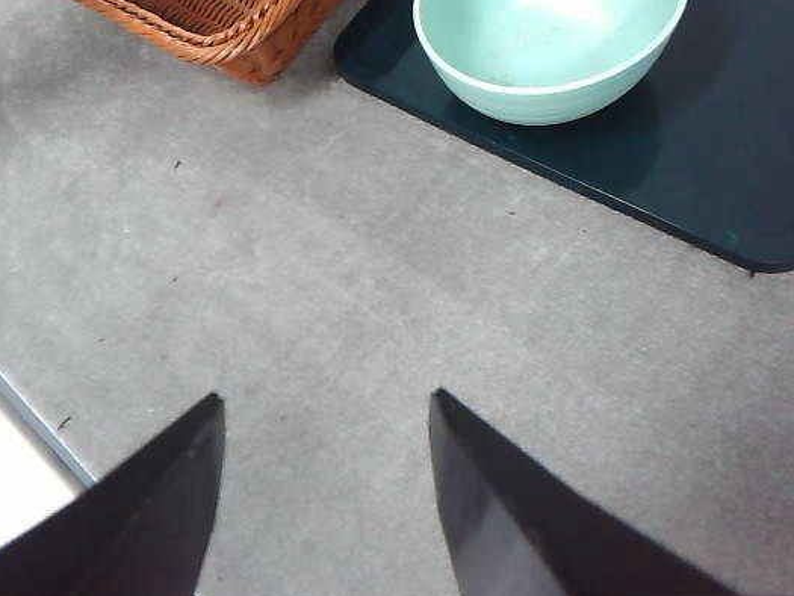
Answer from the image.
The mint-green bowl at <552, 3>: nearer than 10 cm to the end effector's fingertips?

no

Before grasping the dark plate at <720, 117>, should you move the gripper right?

yes

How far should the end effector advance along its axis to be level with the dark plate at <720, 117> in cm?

around 21.8 cm

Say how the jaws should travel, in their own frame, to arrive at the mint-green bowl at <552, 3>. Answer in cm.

right: 12.2 cm, up: 6.3 cm, forward: 28.4 cm

